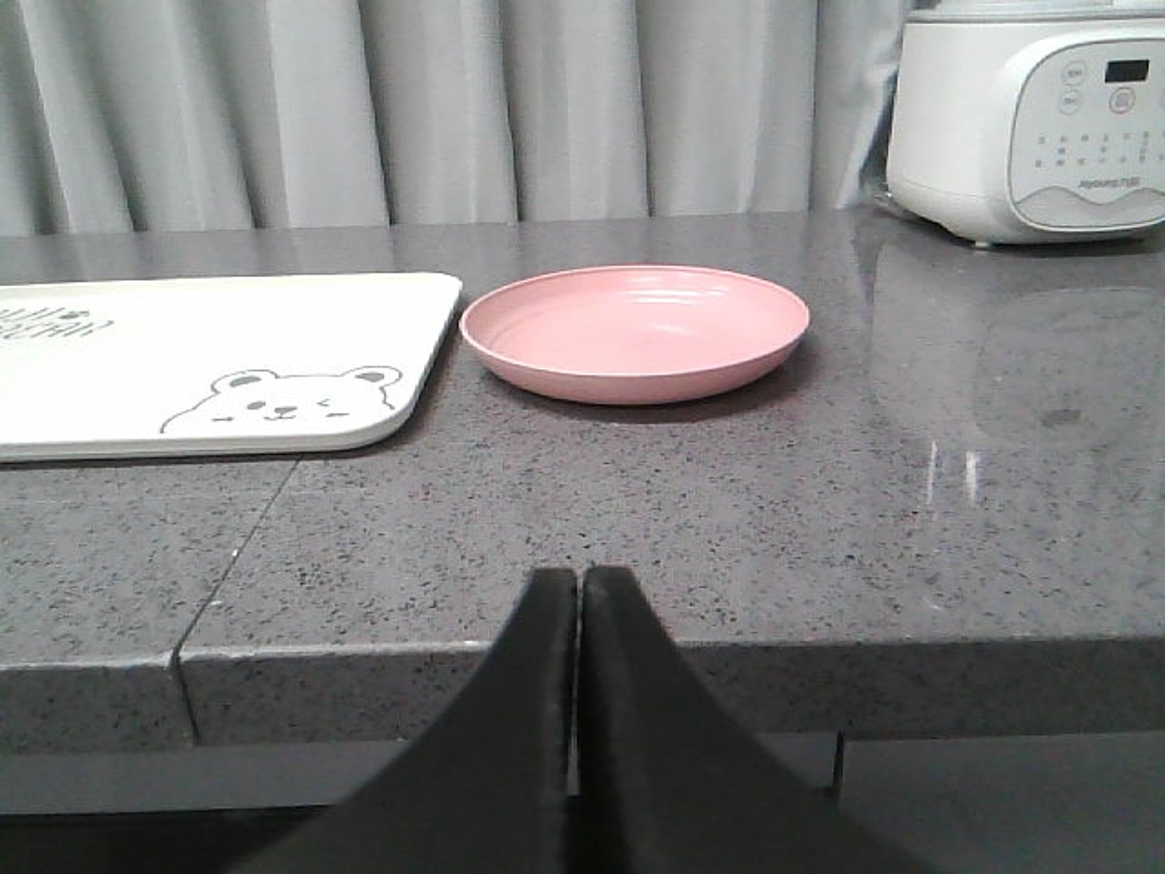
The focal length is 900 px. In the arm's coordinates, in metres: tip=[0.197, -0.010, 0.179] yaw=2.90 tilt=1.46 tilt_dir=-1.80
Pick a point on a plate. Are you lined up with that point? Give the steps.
Plate: pixel (628, 335)
Spot straight below the gripper: below the picture
Gap right in the picture ≈ 0.027 m
Gap up in the picture ≈ 0.414 m
Picture right, in the arm's axes = (cos(yaw), sin(yaw)) = (cos(2.90), sin(2.90)) = (-0.971, 0.239)
Picture up, in the arm's axes = (-sin(yaw), cos(yaw)) = (-0.239, -0.971)
Move = gap right · picture right + gap up · picture up = 0.027 · (-0.971, 0.239) + 0.414 · (-0.239, -0.971) = (-0.125, -0.396) m
New position = tip + move = (0.197, -0.010) + (-0.125, -0.396) = (0.072, -0.406) m
Length of the move = √((-0.125)² + (-0.396)²) = 0.415 m
Lined up (within 0.02 m)? 0.415 ≥ 0.02, so no
